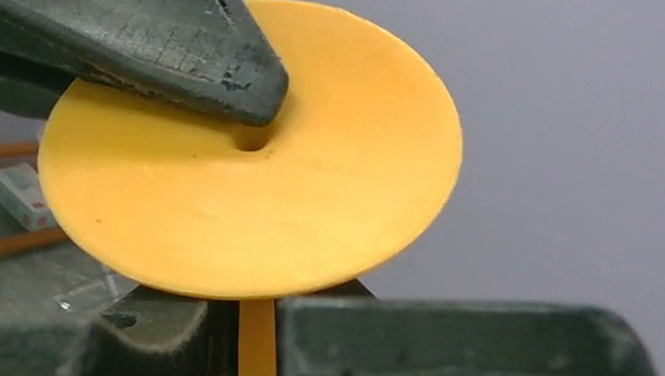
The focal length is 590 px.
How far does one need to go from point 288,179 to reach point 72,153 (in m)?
0.039

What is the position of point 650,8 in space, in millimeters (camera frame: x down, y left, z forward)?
(-163, -287, 541)

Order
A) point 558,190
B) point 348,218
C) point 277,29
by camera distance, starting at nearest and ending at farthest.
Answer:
point 348,218
point 277,29
point 558,190

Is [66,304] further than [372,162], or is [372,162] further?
[66,304]

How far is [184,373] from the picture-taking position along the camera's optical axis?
46mm

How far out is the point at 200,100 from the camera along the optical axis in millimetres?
107

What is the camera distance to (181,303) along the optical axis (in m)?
0.083

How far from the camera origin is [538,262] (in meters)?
0.635

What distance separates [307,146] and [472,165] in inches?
22.31

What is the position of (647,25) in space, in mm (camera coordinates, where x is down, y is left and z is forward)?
(-149, -286, 545)

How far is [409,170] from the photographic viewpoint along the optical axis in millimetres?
101

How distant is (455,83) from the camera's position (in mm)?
644

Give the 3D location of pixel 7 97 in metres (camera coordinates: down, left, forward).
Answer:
(-0.021, 0.076, 0.132)

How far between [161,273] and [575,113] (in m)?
0.575

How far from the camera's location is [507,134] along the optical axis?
0.626 m

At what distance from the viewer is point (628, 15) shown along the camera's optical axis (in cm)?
55.1

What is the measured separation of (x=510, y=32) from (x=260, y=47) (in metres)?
0.548

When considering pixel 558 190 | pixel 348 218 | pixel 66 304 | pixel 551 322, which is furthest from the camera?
pixel 66 304

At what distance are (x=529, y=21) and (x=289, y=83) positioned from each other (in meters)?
0.542

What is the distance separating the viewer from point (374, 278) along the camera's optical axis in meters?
0.740

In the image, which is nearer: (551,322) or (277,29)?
(551,322)

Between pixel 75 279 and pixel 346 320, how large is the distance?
0.775 m

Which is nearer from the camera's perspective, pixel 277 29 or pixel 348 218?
pixel 348 218
